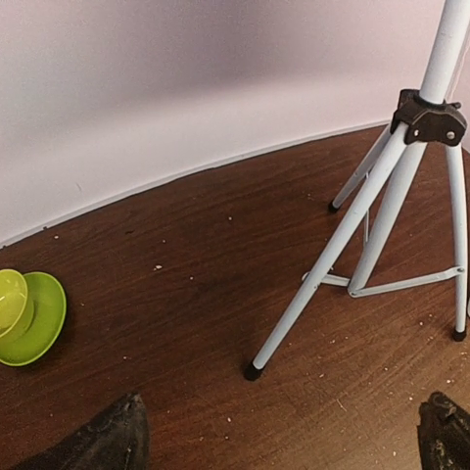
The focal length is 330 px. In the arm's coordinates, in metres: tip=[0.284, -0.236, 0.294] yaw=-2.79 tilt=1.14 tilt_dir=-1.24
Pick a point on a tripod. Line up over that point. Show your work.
Tripod: pixel (423, 119)
Spot straight below the gripper: (266, 462)
Offset right in the picture ≈ 0.095 m
Offset up in the picture ≈ 0.181 m
Picture right, in the arm's axes = (cos(yaw), sin(yaw)) = (cos(-2.79), sin(-2.79)) = (-0.939, -0.344)
Picture up, in the arm's axes = (-sin(yaw), cos(yaw)) = (0.344, -0.939)
Move = offset right * picture right + offset up * picture up = 0.095 * (-0.939, -0.344) + 0.181 * (0.344, -0.939) = (-0.027, -0.203) m
Target = tip + move = (0.284, -0.236) + (-0.027, -0.203) = (0.257, -0.439) m
Length of the move = sqrt((-0.027)^2 + (-0.203)^2) = 0.205 m
Already lined up (within 0.02 m)? 0.205 >= 0.02, so no
